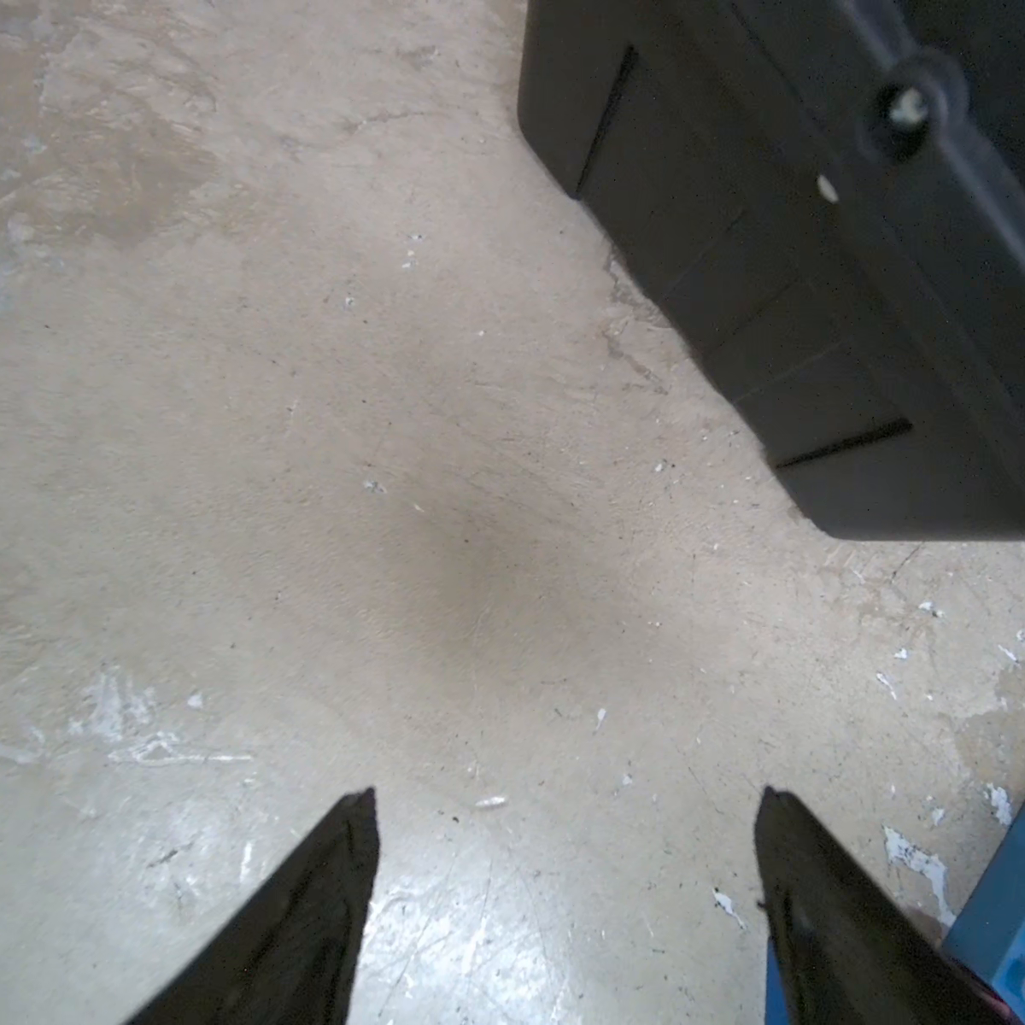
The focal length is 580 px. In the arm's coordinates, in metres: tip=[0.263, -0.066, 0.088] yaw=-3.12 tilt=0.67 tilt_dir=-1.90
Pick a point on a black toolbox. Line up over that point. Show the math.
Black toolbox: pixel (1010, 243)
Spot straight below the gripper: (504, 727)
Gap right in the image ≈ 0.061 m
Gap up in the image ≈ 0.086 m
Image right, in the arm's axes = (cos(yaw), sin(yaw)) = (cos(-3.12), sin(-3.12)) = (-1.000, -0.022)
Image up, in the arm's axes = (-sin(yaw), cos(yaw)) = (0.022, -1.000)
Move = gap right × image right + gap up × image up = 0.061 × (-1.000, -0.022) + 0.086 × (0.022, -1.000) = (-0.059, -0.087) m
Target = tip + move = (0.263, -0.066) + (-0.059, -0.087) = (0.204, -0.153) m
Distance to move = √((-0.059)² + (-0.087)²) = 0.105 m
Already lined up (within 0.02 m)? 0.105 ≥ 0.02, so no
